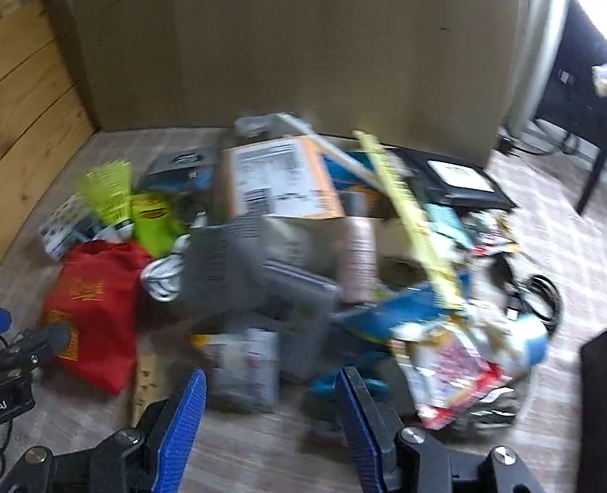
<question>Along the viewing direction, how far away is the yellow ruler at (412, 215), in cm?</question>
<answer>21.9 centimeters.</answer>
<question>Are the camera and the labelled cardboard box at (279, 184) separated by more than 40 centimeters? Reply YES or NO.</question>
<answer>NO.</answer>
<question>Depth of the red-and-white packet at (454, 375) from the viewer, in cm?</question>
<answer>16.8 centimeters.</answer>
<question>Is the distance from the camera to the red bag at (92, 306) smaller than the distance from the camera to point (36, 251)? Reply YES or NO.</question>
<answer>YES.</answer>
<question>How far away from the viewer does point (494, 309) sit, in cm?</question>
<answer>20.4 centimeters.</answer>
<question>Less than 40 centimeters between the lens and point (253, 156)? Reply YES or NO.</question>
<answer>YES.</answer>
